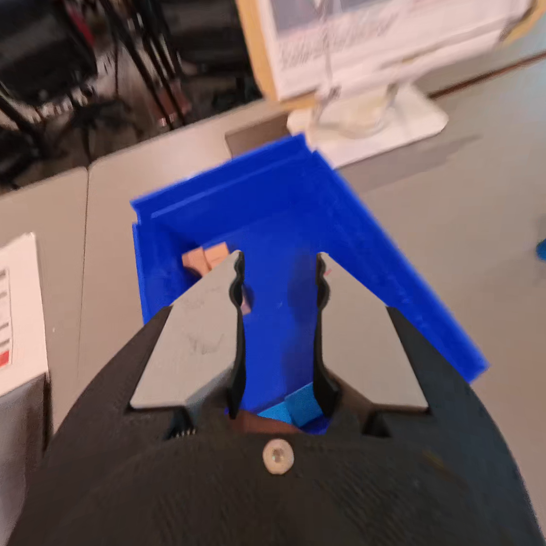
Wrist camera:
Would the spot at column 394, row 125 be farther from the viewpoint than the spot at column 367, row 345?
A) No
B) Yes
B) Yes
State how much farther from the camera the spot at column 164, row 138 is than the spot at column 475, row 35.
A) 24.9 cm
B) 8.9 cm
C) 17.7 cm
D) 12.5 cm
A) 24.9 cm
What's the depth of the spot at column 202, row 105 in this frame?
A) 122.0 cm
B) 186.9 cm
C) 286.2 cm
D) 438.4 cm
B) 186.9 cm
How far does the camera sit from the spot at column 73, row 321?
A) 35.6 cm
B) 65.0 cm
A) 35.6 cm
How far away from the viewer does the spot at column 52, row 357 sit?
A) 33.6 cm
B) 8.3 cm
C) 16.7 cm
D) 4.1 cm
A) 33.6 cm
